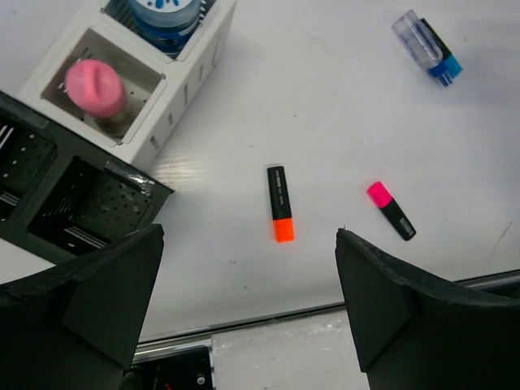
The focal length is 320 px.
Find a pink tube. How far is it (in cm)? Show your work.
Position in the image: (96, 85)
Endpoints: (80, 108), (112, 68)
Size in the image = sqrt((112 - 80)^2 + (108 - 68)^2) = 51 px
Physical size ≈ 4.2 cm
Distance from the camera = focal length * physical size / size in the image = 320 * 4.2 / 51 = 26.4 cm
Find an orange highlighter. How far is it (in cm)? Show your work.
Position in the image: (280, 214)
Endpoints: (277, 166), (284, 241)
Size in the image = sqrt((284 - 277)^2 + (241 - 166)^2) = 75 px
Physical size ≈ 10.4 cm
Distance from the camera = focal length * physical size / size in the image = 320 * 10.4 / 75 = 44.4 cm
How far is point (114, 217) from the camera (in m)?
0.380
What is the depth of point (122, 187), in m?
0.381
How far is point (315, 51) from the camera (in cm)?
46.1
